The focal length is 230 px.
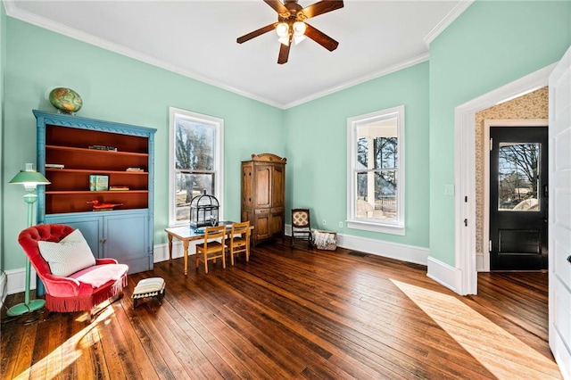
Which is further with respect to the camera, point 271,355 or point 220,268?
point 220,268

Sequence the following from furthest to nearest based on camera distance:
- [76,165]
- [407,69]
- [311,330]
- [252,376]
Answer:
[407,69] → [76,165] → [311,330] → [252,376]

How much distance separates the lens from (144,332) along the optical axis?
6.72ft

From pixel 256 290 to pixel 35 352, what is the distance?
1.90 m

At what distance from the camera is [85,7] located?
2721 millimetres

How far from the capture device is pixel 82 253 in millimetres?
2494

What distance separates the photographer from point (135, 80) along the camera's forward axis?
3.65 meters

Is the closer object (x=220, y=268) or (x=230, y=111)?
(x=220, y=268)

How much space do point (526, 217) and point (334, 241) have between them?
2896mm

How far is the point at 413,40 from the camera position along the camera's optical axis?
10.8 feet

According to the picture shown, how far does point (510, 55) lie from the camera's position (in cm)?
215

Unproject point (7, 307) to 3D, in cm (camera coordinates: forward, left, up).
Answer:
(242, 289, -122)

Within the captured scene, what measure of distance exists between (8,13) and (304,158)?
4.80 metres

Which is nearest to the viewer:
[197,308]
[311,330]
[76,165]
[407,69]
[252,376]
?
[252,376]

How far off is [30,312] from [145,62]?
357 centimetres

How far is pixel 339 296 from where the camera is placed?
2707 mm

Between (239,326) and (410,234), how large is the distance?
3103mm

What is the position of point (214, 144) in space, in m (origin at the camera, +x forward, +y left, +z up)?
(4.67, 1.42, 0.90)

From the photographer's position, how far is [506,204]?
3461mm

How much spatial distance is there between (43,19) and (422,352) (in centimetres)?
539

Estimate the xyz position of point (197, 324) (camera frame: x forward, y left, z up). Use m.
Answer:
(2.17, 0.82, -1.25)

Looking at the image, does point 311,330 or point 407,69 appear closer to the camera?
point 311,330

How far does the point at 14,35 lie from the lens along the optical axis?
2773mm
